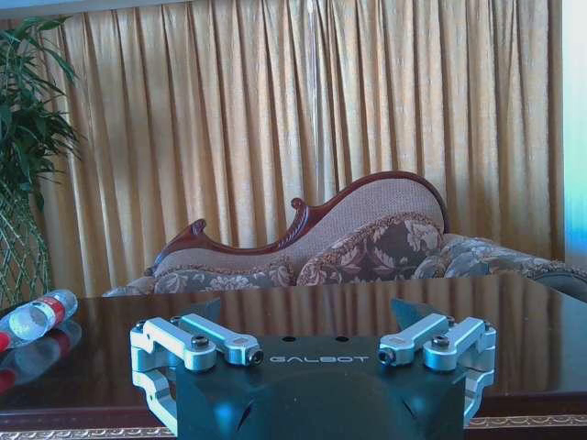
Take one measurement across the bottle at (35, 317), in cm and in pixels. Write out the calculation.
Physical span: about 5.9 cm
Endpoints: (28, 303), (43, 334)
Apparent span = sqrt((43 - 28)^2 + (334 - 303)^2) = 34 px
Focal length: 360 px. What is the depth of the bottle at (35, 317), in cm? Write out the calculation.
Depth = focal length * physical span / apparent span = 360 * 5.9 / 34 = 62.5 cm
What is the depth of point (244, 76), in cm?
246.5
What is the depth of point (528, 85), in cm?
240.1
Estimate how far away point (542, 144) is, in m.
2.408
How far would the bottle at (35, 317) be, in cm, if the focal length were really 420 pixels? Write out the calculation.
Depth = focal length * physical span / apparent span = 420 * 5.9 / 34 = 72.9 cm
